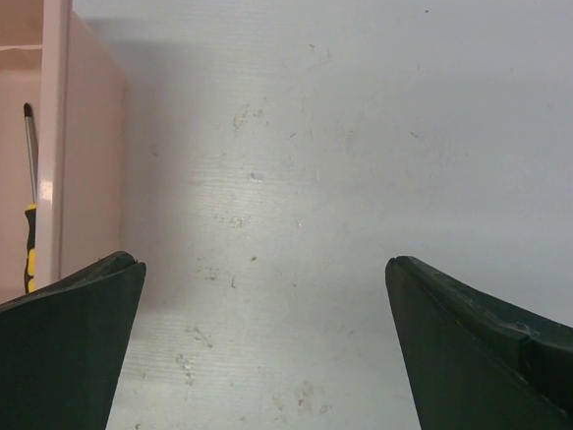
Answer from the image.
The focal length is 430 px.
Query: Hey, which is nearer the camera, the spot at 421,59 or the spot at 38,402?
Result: the spot at 38,402
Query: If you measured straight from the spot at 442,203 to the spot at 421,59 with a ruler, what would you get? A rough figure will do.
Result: 128 mm
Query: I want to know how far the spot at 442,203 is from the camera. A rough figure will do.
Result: 373 mm
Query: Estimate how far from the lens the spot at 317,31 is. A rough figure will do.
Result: 383 mm
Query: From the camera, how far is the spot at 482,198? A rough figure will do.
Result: 371 mm
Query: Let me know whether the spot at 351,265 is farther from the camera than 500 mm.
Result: no
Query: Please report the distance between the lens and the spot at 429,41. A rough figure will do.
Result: 377 mm
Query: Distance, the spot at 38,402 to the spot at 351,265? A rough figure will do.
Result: 310 mm
